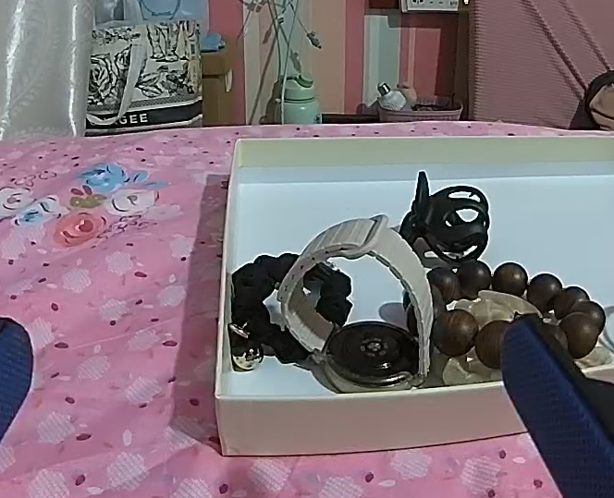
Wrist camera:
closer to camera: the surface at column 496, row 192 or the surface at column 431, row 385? The surface at column 431, row 385.
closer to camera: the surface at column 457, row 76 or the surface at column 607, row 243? The surface at column 607, row 243.
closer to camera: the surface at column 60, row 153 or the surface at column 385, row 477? The surface at column 385, row 477.
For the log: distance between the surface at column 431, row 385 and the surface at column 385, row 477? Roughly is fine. Roughly 47 millimeters.
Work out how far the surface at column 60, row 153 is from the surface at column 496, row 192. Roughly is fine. Roughly 343 millimeters.
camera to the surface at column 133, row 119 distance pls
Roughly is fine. Roughly 875 millimeters.
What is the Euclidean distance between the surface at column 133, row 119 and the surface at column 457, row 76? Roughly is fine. Roughly 803 millimeters.
